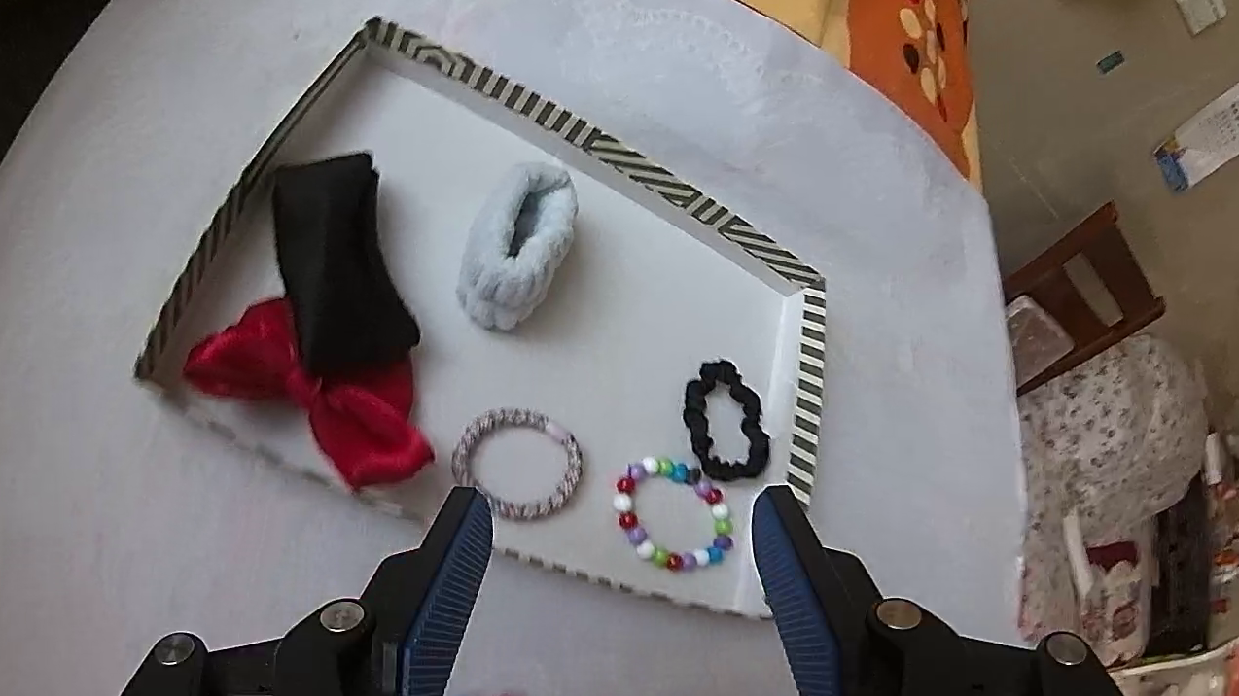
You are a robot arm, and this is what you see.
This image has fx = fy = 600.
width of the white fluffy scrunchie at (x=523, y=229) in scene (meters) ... 0.043
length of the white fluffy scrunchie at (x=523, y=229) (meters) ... 0.089
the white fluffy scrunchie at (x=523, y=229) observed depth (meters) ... 0.276
